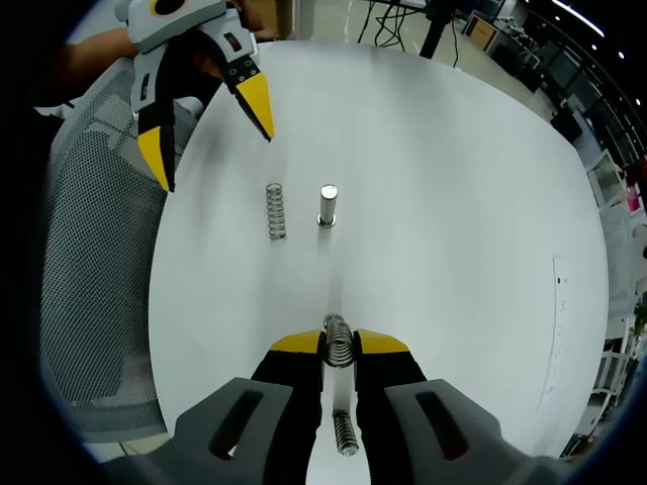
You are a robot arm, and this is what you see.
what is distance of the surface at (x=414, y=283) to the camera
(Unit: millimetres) Roughly 186 millimetres
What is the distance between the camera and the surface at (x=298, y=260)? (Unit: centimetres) Roughly 18.5 centimetres
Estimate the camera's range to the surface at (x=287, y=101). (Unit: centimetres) Roughly 23.9 centimetres
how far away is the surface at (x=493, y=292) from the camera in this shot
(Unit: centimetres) Roughly 18.8 centimetres
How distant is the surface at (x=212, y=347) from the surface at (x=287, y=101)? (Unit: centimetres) Roughly 29.9 centimetres
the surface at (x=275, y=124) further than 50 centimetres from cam No
